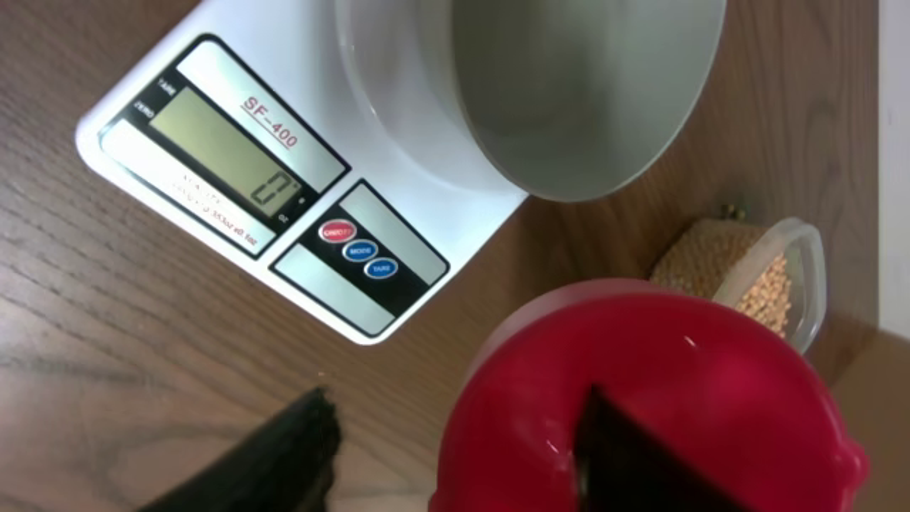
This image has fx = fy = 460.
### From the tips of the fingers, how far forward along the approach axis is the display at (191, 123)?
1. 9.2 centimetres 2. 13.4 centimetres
1

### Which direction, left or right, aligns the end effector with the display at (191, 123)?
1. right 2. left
2

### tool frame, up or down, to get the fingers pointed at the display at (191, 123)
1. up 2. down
1

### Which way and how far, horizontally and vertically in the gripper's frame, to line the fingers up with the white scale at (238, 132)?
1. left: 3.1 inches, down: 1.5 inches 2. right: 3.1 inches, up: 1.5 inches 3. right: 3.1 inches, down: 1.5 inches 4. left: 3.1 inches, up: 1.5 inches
4

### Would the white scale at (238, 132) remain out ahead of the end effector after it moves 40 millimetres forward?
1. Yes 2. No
1

